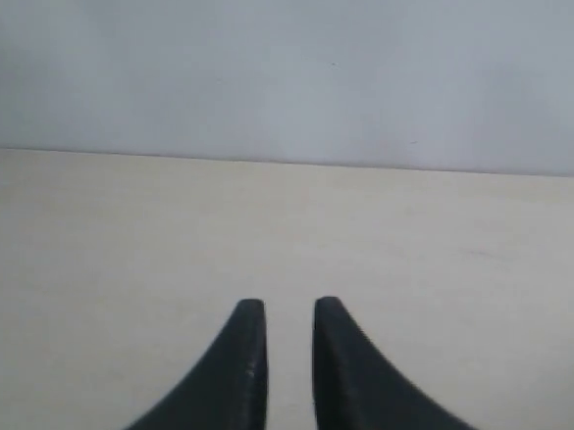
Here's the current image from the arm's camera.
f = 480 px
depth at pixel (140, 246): 68.3cm
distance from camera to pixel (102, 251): 69.1cm
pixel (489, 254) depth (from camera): 56.1cm
